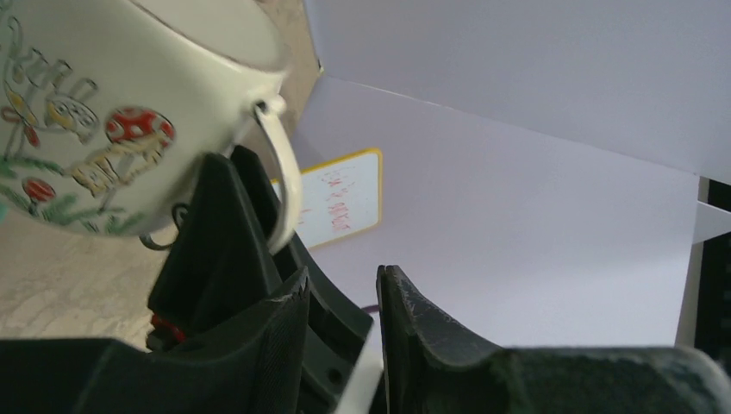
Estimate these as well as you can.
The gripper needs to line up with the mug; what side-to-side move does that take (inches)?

Left by 2.7 inches

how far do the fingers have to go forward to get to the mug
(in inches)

About 1.4 inches

